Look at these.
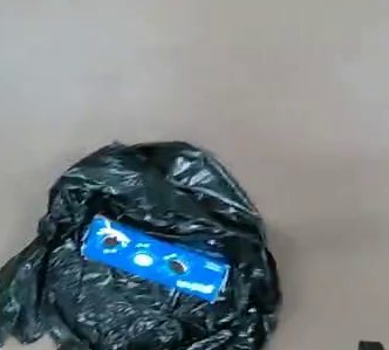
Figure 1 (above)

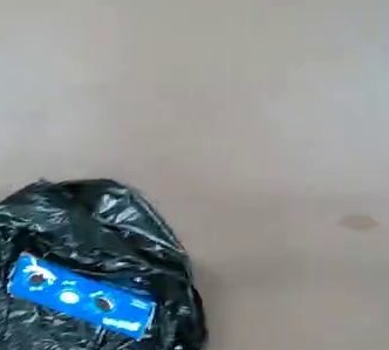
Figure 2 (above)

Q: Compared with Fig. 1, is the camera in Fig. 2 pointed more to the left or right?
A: Right.
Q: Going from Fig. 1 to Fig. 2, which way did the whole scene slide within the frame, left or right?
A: Left.
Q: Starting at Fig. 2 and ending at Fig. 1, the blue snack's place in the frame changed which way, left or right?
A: Right.
